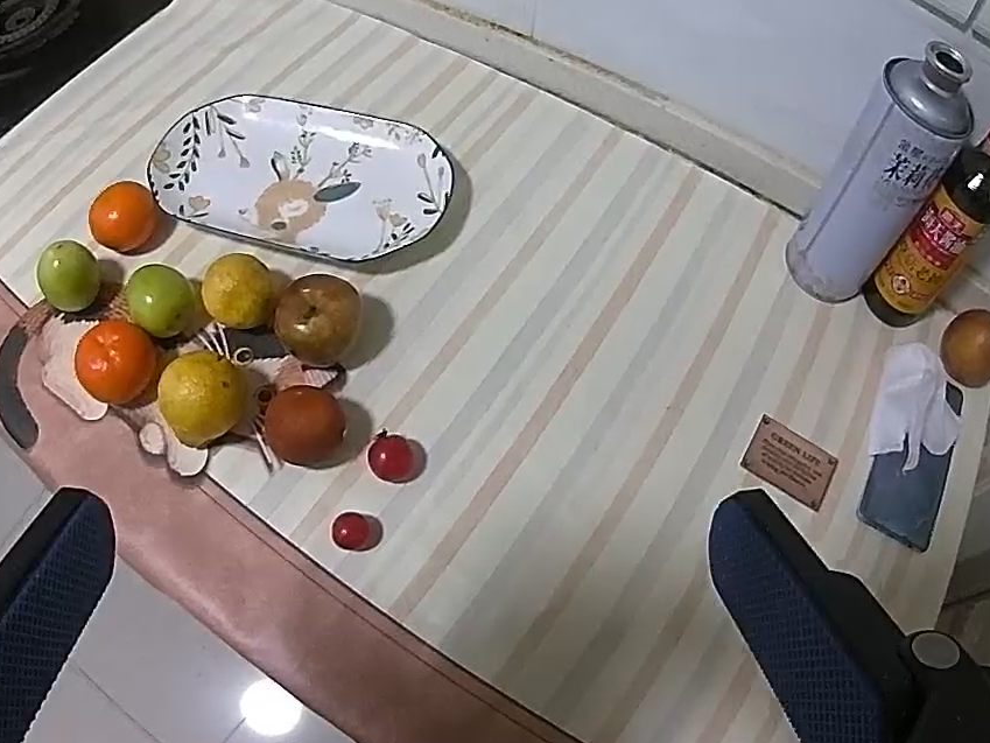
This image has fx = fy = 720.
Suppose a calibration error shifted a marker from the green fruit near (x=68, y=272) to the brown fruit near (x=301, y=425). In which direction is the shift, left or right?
right
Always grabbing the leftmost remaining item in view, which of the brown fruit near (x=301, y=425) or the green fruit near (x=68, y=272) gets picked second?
the brown fruit
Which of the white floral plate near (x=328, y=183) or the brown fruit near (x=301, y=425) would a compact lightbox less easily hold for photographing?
the white floral plate
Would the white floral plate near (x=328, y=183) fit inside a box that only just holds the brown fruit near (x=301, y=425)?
no
